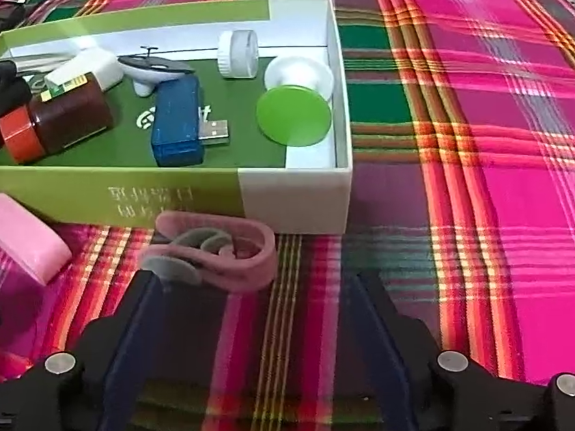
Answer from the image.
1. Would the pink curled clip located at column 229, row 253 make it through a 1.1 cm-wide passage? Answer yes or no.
No.
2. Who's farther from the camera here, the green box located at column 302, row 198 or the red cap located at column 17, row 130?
The red cap is more distant.
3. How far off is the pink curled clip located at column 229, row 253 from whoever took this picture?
Depth: 13.8 cm.
